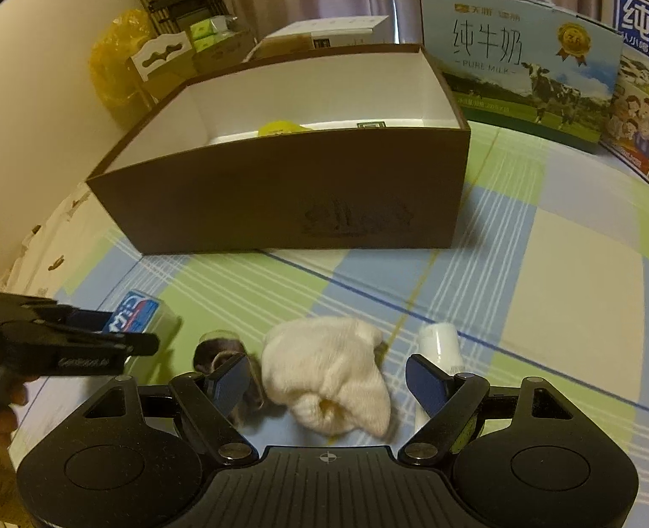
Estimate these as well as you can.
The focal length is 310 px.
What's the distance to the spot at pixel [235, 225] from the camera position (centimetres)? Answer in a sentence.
I'd say 27.5 cm.

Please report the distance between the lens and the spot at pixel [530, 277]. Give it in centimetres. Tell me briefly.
Estimated at 23.2 cm.

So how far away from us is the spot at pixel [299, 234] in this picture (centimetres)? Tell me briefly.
27.6 cm from the camera.

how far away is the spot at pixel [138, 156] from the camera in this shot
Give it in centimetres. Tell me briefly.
Roughly 31.8 cm.

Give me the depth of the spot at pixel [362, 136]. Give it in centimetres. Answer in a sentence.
I'd estimate 19.1 cm.

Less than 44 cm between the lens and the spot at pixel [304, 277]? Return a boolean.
true

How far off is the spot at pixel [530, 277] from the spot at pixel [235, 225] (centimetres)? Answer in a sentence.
My estimate is 26.4 cm.

